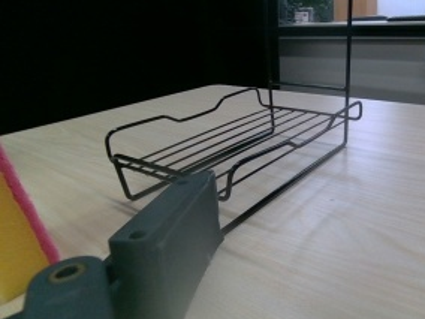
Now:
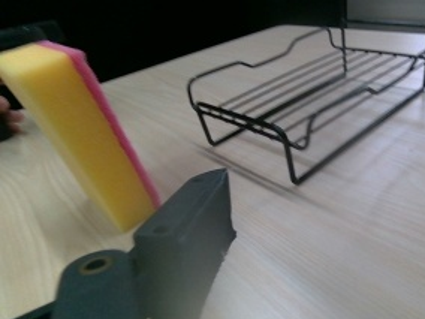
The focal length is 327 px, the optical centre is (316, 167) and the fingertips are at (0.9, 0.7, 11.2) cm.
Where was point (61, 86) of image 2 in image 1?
out of view
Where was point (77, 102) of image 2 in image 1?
out of view
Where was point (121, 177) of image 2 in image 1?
[10, 235]
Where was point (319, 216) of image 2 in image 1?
[239, 267]
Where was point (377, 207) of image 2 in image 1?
[299, 255]
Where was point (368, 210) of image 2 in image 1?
[290, 258]
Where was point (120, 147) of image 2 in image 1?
[15, 201]
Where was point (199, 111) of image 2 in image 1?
[117, 164]
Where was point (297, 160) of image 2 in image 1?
[221, 212]
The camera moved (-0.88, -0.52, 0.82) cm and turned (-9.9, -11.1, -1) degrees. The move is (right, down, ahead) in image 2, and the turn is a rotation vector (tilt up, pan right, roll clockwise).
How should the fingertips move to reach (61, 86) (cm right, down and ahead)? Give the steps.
Match in image 1: out of view, so can't triangulate
Depth ≈ 15.9 cm
Right of the camera ≈ -12.6 cm
Down from the camera ≈ -4.0 cm
From the fingertips = (right, down, depth) − fingertips = (-12.6, -4.0, 15.9) − (0.9, 0.7, 11.2) = (-13.5, -4.7, 4.7) cm
Is that point where the fingertips would close? no
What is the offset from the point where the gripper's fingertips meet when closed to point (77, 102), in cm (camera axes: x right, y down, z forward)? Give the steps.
Match in image 1: out of view, so can't triangulate
Depth ≈ 16.6 cm
Right of the camera ≈ -12.3 cm
Down from the camera ≈ -3.3 cm
From the fingertips = (right, down, depth) − fingertips = (-12.3, -3.3, 16.6) − (0.9, 0.7, 11.2) = (-13.2, -4.0, 5.4) cm
Is that point where the fingertips would close? no
